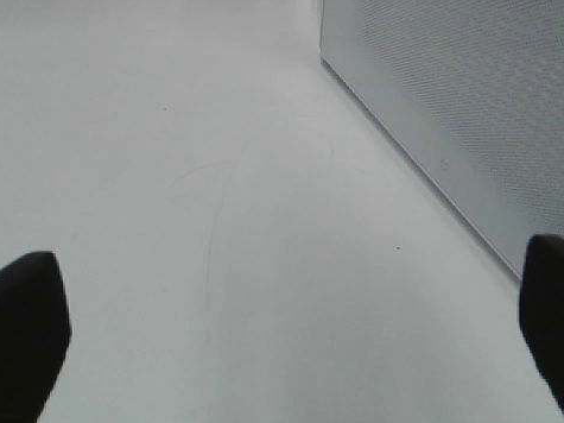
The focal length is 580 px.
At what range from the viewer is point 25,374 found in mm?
108

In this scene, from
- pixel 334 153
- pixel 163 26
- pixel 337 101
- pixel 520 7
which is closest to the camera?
pixel 520 7

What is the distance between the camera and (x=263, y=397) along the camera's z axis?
1.207 ft

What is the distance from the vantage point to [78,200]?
45.3 centimetres

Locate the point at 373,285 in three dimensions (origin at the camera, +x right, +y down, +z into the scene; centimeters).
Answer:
(6.4, 5.1, 41.2)

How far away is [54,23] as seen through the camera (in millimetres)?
579

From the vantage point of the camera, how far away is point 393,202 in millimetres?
453

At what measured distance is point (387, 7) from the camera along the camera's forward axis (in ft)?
1.36

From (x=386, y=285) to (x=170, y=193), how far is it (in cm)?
17.8

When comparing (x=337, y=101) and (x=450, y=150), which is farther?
(x=337, y=101)

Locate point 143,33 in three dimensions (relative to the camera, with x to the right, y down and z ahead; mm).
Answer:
(-137, -175, 571)

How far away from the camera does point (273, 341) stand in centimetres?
38.8

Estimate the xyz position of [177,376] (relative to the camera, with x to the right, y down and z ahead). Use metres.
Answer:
(-0.064, 0.101, 0.376)

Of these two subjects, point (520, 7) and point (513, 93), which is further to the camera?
point (513, 93)

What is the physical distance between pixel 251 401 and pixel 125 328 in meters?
0.10

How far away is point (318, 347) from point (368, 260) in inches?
2.92

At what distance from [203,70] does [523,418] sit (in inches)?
14.93

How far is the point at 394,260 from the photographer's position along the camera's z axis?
423mm

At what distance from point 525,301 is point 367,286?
11.45 inches

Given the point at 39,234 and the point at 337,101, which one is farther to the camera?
the point at 337,101

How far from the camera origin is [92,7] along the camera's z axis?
0.60 m

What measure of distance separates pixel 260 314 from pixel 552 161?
0.675 ft

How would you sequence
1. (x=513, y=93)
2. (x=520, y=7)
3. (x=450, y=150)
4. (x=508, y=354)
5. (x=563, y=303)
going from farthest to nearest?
(x=450, y=150) → (x=508, y=354) → (x=513, y=93) → (x=520, y=7) → (x=563, y=303)
